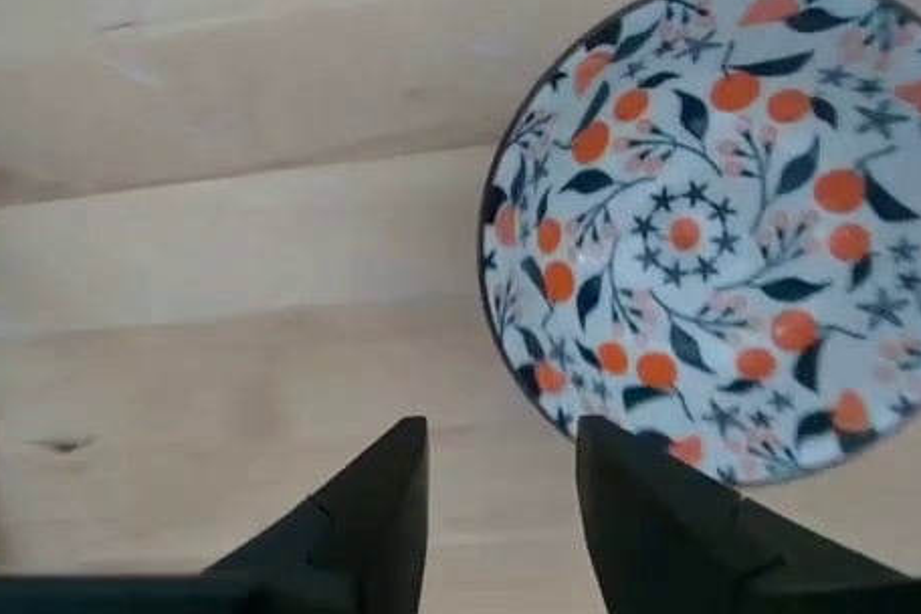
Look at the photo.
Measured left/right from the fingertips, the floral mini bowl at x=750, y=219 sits 7.9 cm right.
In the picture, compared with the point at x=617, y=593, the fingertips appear higher.
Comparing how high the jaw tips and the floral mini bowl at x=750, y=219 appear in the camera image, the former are lower.
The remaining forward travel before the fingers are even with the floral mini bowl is 9.6 cm.
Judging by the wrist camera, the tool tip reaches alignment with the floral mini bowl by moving up.
